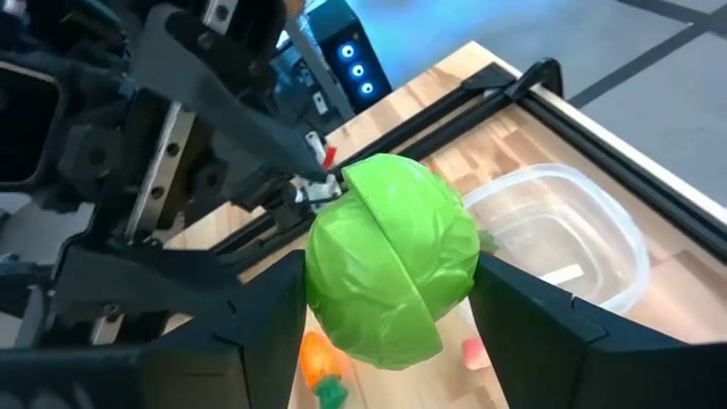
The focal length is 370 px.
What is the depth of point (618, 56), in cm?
156.6
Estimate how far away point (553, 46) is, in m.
1.780
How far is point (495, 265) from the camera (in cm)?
9.8
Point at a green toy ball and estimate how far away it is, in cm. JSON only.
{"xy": [392, 248], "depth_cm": 8.5}
